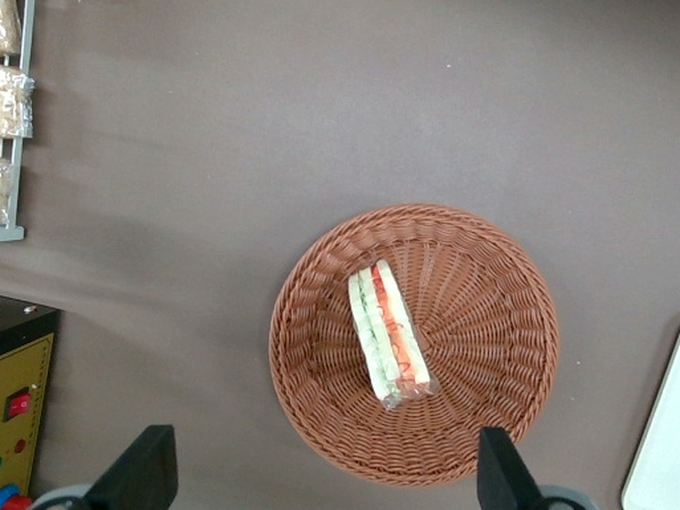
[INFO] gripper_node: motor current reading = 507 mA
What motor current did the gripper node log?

The logged motor current was 507 mA.

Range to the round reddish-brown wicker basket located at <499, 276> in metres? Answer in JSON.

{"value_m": 0.53}

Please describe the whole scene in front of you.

A round brown wicker basket holding a sandwich in clear wrapping sits on a grey surface, and two dark gripper fingers show at the bottom edge. On the left are a grey rack with clear-wrapped items and a black and yellow box with a red switch. Part of a flat white object is visible at the right edge.

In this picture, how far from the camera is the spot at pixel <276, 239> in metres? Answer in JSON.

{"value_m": 0.56}

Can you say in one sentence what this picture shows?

A wrapped sandwich lies in a round woven basket on a plain grey surface, with parts of other objects at the edges of the view.

